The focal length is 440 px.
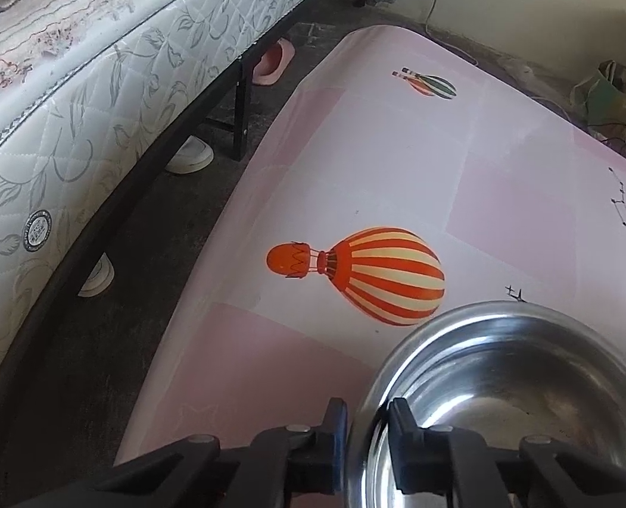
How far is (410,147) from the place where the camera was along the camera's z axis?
11.79 inches

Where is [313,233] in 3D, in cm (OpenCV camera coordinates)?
(0.0, -1.1, 24.2)

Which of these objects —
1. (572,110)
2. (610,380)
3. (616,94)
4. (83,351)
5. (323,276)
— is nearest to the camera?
(610,380)

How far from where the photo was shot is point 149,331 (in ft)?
2.244

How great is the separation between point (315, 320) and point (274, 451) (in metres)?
0.126

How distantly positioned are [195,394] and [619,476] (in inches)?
6.67

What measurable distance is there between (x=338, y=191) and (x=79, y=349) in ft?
1.899

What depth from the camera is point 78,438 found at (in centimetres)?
55.9

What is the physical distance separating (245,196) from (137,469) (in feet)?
0.688

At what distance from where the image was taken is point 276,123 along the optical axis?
32.7 cm

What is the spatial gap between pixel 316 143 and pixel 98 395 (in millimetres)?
544

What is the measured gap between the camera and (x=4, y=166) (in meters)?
0.311

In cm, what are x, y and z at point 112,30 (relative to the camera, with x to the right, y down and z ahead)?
(-20.3, -22.5, 37.0)

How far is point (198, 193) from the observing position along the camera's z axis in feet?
2.830

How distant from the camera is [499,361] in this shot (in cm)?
17.6

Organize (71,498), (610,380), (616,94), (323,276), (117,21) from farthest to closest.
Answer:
(616,94) > (117,21) > (323,276) > (610,380) > (71,498)

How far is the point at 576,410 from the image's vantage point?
16.9 centimetres

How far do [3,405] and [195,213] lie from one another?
534 millimetres

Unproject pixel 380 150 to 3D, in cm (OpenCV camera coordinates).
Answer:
(4.4, -7.0, 29.2)

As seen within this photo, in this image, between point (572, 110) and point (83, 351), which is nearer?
point (83, 351)

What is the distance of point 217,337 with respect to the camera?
205mm

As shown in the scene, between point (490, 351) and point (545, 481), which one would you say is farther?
point (490, 351)

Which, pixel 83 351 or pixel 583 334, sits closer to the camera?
pixel 583 334
